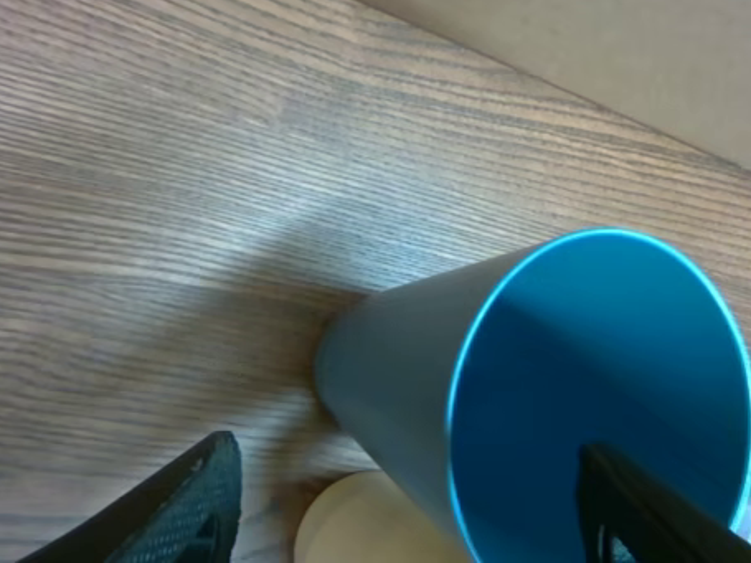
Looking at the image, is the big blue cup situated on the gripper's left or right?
right

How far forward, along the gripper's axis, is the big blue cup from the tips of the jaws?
about 9.2 cm

